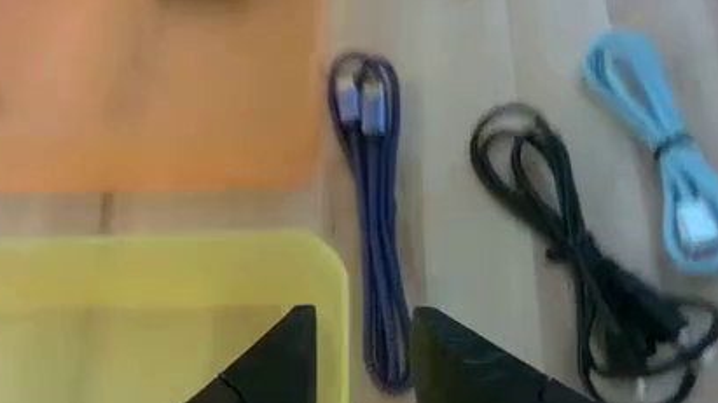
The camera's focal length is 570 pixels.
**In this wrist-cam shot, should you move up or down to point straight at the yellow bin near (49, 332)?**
Down

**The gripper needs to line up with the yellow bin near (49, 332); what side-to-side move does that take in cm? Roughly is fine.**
12 cm to the left

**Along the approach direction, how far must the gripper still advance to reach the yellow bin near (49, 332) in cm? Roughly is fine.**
11 cm

